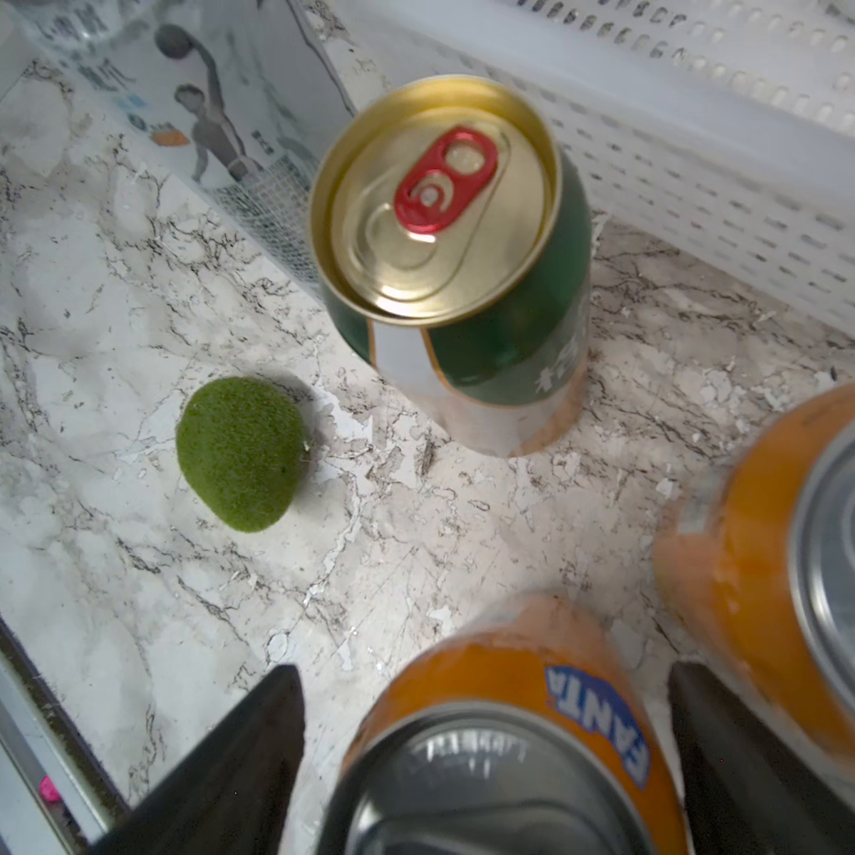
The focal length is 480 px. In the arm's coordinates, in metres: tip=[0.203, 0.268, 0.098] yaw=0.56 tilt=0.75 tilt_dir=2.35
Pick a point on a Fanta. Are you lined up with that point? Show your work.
Fanta: at (526, 710)
Going straight down, the gripper lands at: (478, 698)
Gap right in the image ≈ 0.012 m
Gap up in the image ≈ 0.004 m
Image right, in the arm's axes = (cos(yaw), sin(yaw)) = (cos(0.56), sin(0.56)) = (0.847, 0.531)
Image up, in the arm's axes = (-sin(yaw), cos(yaw)) = (-0.531, 0.847)
Move = gap right × image right + gap up × image up = 0.012 × (0.847, 0.531) + 0.004 × (-0.531, 0.847) = (0.008, 0.010) m
New position = tip + move = (0.203, 0.268) + (0.008, 0.010) = (0.211, 0.278) m
Length of the move = √(0.008² + 0.010²) = 0.013 m
Lined up (within 0.02 m)? 0.013 < 0.02, so yes
